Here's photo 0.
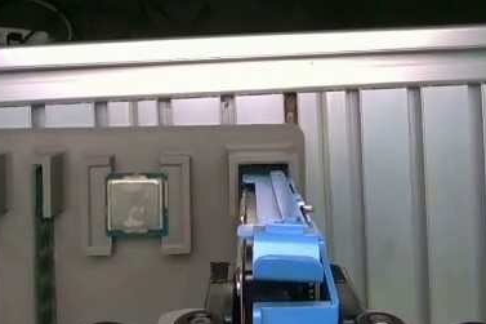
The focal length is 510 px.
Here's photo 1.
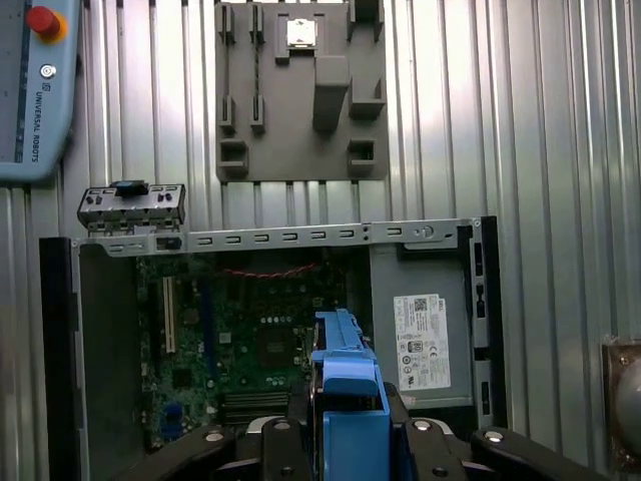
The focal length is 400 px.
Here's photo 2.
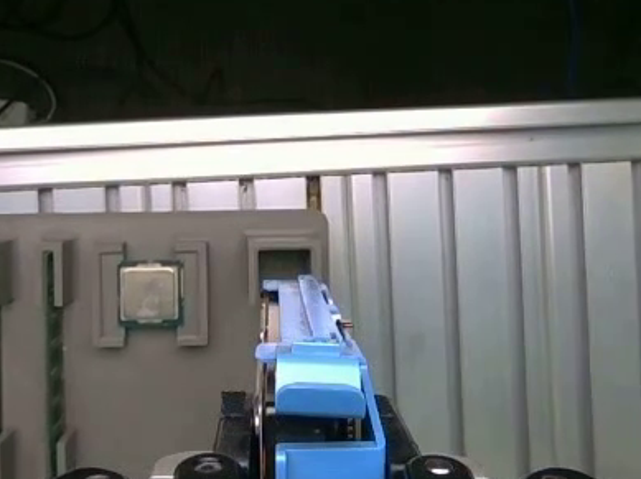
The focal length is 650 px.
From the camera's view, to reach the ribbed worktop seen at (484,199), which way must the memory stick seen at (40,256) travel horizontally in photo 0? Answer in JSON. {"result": "right"}
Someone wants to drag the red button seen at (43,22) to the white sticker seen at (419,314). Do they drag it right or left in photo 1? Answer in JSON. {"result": "right"}
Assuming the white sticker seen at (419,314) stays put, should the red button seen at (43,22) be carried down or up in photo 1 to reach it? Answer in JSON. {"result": "down"}
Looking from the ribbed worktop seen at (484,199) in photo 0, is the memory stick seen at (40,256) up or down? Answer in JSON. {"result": "down"}
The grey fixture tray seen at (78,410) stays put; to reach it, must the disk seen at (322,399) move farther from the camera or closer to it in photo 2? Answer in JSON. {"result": "farther"}
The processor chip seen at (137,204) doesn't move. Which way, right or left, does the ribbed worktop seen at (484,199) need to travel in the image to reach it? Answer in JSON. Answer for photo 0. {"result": "left"}
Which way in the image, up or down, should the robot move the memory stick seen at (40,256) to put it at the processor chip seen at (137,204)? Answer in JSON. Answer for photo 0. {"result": "up"}
